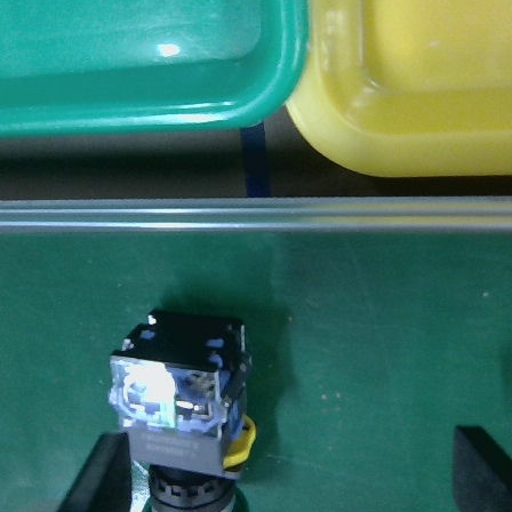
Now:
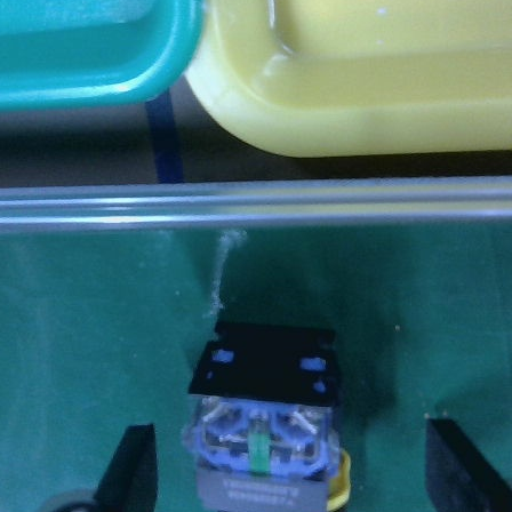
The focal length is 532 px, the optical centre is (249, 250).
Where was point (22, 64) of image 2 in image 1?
[142, 92]
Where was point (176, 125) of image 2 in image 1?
[266, 148]
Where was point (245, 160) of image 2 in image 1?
[327, 180]
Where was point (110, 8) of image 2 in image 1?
[218, 46]
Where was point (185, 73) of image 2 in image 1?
[286, 103]
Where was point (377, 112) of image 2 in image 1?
[456, 139]
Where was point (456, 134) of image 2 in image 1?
out of view
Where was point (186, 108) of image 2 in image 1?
[277, 133]
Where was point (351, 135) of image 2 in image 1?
[431, 159]
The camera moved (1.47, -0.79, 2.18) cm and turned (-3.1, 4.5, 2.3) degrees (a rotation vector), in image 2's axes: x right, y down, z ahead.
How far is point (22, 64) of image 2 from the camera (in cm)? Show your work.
In image 1: (142, 92)
Lens distortion: small
Corrected for the turn = (142, 92) rotated by (3.1, -4.5, -2.3) degrees = (88, 62)
Shift in x = 88 − 22 = 66 px
Pixels from centre = 88 − 249 = -161 px
Depth = (focal length × move right − pixels from centre × move ahead) ÷ shift = (532 × 1.47 − (-161) × 2.18) ÷ 66 = (782.04 − (-350.98)) ÷ 66 = 1133.02 ÷ 66 = 17.2 cm
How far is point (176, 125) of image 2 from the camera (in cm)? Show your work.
In image 1: (266, 148)
Lens distortion: small
Corrected for the turn = (266, 148) rotated by (3.1, -4.5, -2.3) degrees = (219, 118)
Shift in x = 219 − 176 = 43 px
Pixels from centre = 219 − 249 = -30 px
Depth = (focal length × move right − pixels from centre × move ahead) ÷ shift = (532 × 1.47 − (-30) × 2.18) ÷ 43 = (782.04 − (-65.4)) ÷ 43 = 847.44 ÷ 43 = 19.7 cm
